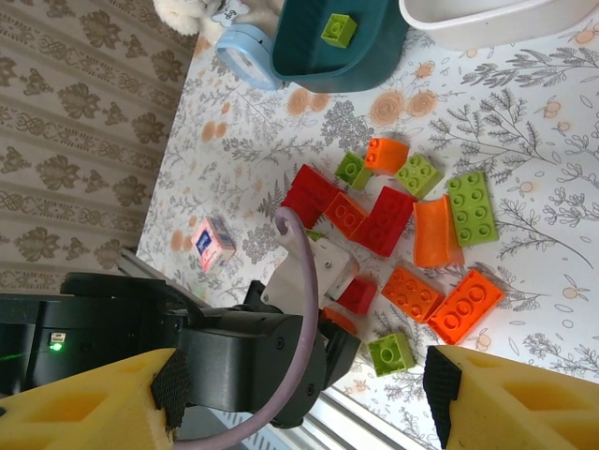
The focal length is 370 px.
Depth reading at point (x=177, y=202)? Roughly is fine. Answer in a sentence.
The image puts point (x=177, y=202) at a depth of 68 centimeters.
Depth reading at point (x=215, y=296)? Roughly is fine. Answer in a sentence.
The image puts point (x=215, y=296) at a depth of 55 centimeters.
Depth reading at point (x=417, y=172)? Roughly is fine. Answer in a sentence.
The image puts point (x=417, y=172) at a depth of 35 centimeters.
Depth reading at point (x=162, y=368)? Roughly is fine. Answer in a sentence.
The image puts point (x=162, y=368) at a depth of 8 centimeters.
Depth reading at point (x=21, y=51)? Roughly is fine. Answer in a sentence.
The image puts point (x=21, y=51) at a depth of 61 centimeters.
Depth reading at point (x=365, y=312)? Roughly is fine. Answer in a sentence.
The image puts point (x=365, y=312) at a depth of 37 centimeters.
